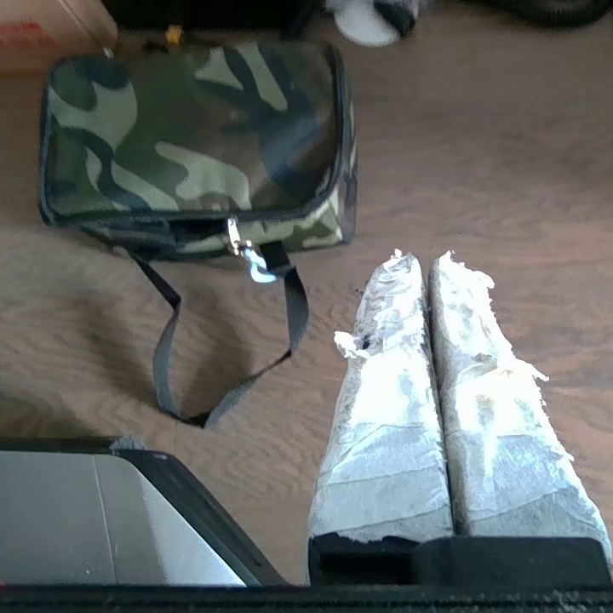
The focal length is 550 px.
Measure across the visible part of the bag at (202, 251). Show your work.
Real size: about 42.4 cm
Edges: (189, 47), (214, 419)
Size in the image = sqrt((214 - 189)^2 + (419 - 47)^2) = 373 px
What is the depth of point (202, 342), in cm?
69.7
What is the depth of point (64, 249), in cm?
73.8
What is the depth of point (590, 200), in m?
0.70
